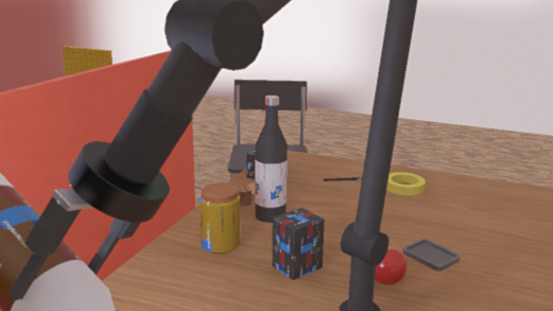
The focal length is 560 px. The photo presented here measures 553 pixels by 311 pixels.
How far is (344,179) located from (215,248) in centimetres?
53.4

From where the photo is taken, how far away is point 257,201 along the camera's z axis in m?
1.347

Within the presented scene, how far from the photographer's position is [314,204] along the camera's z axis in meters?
1.450

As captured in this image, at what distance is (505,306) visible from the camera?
1027 millimetres

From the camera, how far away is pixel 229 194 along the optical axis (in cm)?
117.1

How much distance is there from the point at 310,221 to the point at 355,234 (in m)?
0.207

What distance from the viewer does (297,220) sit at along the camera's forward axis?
3.640ft

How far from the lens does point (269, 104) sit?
1275mm

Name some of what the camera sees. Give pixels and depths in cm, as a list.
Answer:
- box [297,243]: 108.7 cm
- jar [220,218]: 117.3 cm
- bottle [271,167]: 130.0 cm

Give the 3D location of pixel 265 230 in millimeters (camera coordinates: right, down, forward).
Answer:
(-24, 176, 1308)

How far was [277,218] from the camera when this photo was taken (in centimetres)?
111.8

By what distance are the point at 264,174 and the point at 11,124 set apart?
0.560m

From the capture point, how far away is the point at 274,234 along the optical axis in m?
1.129

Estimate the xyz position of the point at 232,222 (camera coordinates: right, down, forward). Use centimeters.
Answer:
(-9.1, 14.1, 118.9)
